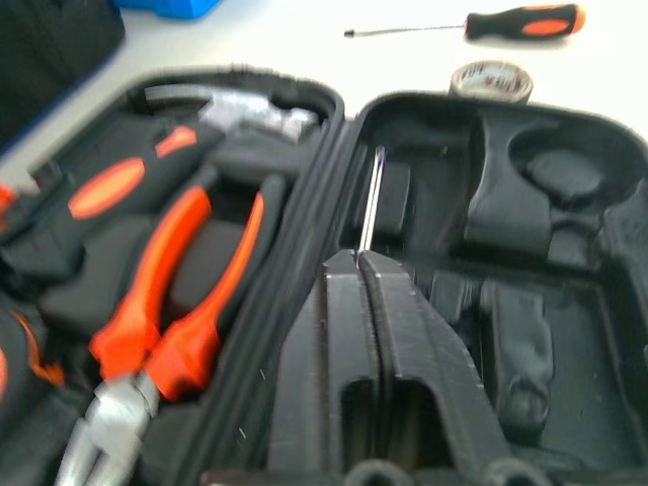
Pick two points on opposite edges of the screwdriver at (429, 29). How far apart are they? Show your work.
Actual span: about 18.4 cm
Edges: (344, 35), (585, 19)
Span in the image = sqrt((585 - 344)^2 + (35 - 19)^2) = 242 px
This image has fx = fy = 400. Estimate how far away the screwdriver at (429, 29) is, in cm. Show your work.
Distance from the camera = focal length * actual span / span in the image = 400 * 18.4 / 242 = 30.4 cm
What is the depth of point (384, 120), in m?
0.216
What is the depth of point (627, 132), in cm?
19.2
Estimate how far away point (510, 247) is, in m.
0.166
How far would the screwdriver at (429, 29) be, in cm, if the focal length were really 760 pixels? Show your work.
Distance from the camera = focal length * actual span / span in the image = 760 * 18.4 / 242 = 57.8 cm
